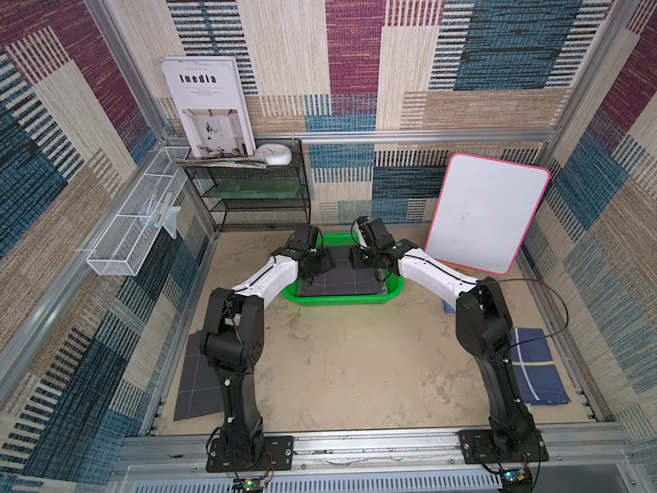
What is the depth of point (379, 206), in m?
1.203
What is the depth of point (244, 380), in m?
0.564
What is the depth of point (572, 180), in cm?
92.6
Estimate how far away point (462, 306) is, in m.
0.552
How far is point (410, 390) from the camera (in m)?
0.845
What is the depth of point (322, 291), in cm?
97.4
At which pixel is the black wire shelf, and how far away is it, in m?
(274, 198), 0.948 m
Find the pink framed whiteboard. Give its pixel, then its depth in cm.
(487, 205), 94.0 cm
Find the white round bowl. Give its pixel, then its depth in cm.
(274, 154), 91.1 cm
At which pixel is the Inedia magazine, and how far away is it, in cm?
(219, 126), 84.6 cm
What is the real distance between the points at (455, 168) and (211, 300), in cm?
74.8
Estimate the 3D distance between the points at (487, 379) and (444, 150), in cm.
71.9
